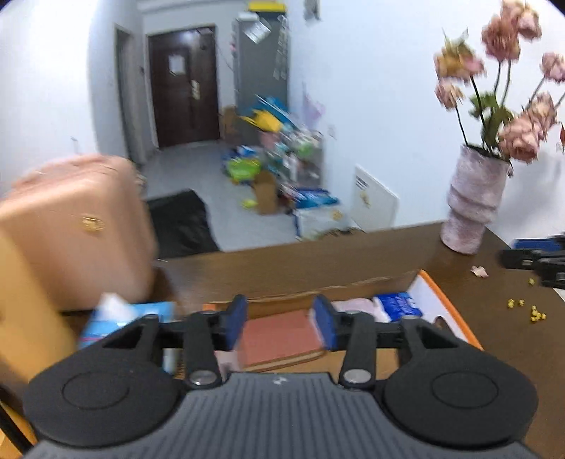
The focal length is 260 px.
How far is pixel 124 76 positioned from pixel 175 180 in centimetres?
175.9

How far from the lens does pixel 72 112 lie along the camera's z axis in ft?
5.510

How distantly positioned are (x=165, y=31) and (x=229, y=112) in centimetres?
192.4

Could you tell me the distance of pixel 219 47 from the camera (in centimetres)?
341.4

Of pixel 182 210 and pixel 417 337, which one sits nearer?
pixel 417 337

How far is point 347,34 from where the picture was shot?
3.888 feet

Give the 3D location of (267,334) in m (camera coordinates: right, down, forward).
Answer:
(-0.018, 0.131, 0.333)

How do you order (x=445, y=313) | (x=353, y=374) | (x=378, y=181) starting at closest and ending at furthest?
(x=353, y=374), (x=445, y=313), (x=378, y=181)

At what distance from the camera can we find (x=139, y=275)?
1.237ft

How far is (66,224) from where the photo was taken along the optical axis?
0.912 ft

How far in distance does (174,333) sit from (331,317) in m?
0.061

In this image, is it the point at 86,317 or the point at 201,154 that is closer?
the point at 86,317

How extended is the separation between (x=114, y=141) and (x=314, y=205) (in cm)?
235.0

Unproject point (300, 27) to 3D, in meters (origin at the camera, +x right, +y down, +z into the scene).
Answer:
(0.174, -1.869, 1.824)

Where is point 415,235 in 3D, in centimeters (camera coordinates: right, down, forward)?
(32.8, 0.0, 58.5)

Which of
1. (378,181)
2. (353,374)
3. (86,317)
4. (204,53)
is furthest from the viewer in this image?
(204,53)

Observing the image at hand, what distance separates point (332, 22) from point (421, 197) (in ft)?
4.286

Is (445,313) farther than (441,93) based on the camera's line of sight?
No

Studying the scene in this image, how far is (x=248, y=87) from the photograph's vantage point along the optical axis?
2454 mm

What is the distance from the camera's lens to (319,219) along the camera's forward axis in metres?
1.592

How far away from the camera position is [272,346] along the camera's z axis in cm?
31.8

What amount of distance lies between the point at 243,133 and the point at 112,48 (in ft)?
6.518

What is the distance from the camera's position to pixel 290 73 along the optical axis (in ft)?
7.798
